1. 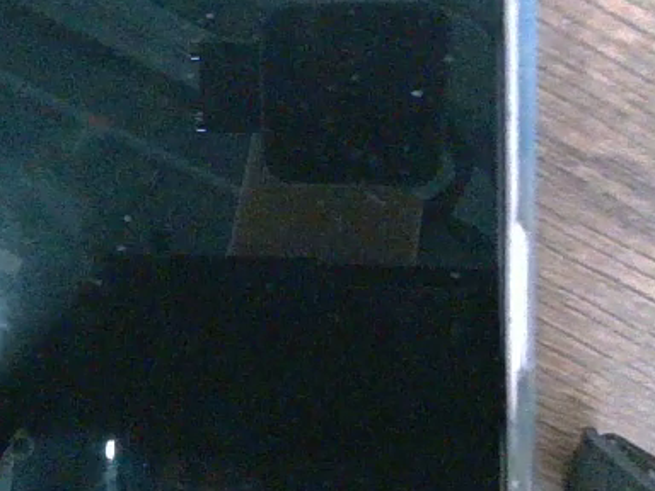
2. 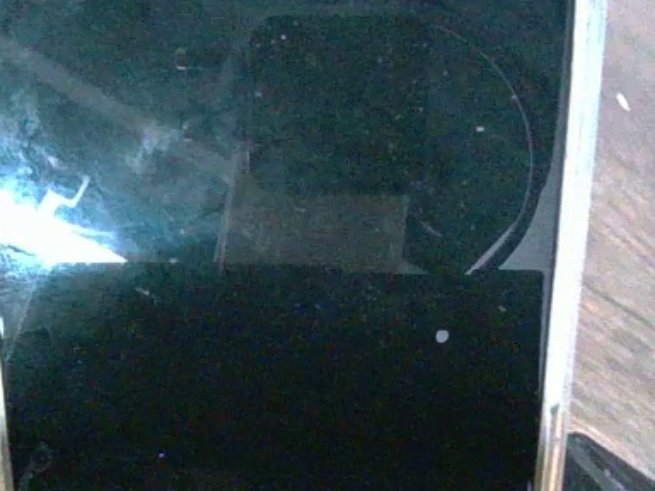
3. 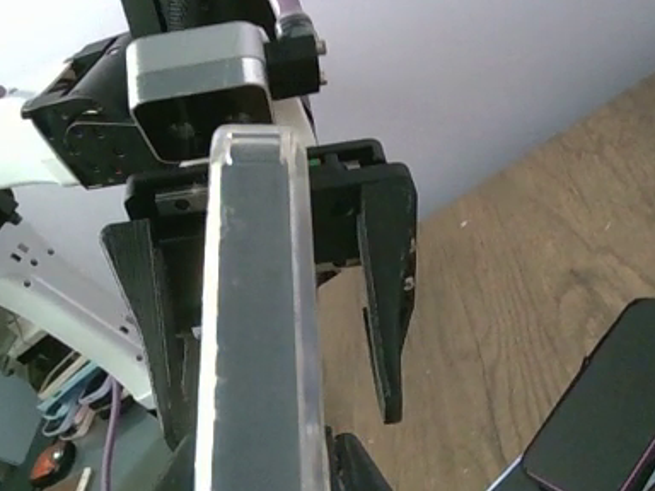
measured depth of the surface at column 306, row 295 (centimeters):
7
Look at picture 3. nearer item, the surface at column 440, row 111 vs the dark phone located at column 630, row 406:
dark phone located at column 630, row 406
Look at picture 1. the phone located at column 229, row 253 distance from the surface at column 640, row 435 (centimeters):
6
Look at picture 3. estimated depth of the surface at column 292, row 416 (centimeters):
6
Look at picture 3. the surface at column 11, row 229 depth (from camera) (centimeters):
51
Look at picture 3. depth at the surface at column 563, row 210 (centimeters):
64
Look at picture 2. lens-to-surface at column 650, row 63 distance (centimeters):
23
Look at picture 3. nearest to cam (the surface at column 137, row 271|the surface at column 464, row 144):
surface at column 137, row 271
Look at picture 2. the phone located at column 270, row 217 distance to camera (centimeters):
8
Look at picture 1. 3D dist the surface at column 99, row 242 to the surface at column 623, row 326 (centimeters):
7
